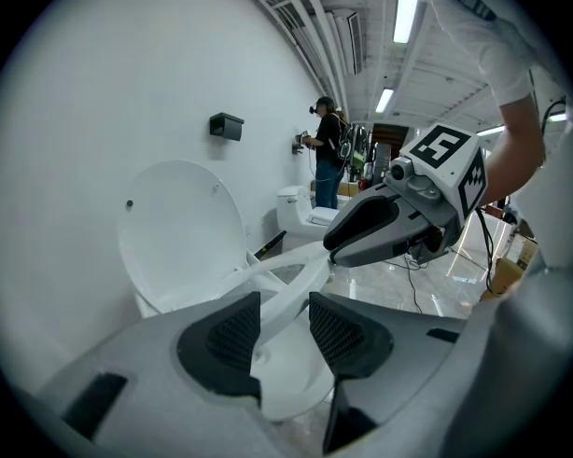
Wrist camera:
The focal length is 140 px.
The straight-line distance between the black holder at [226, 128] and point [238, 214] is 51 cm.
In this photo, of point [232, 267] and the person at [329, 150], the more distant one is the person at [329, 150].
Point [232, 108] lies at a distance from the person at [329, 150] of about 97 cm.
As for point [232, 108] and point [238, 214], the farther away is point [232, 108].
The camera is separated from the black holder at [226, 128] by 60 cm.
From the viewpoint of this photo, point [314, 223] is 111 cm away.
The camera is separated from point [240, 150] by 86 cm.
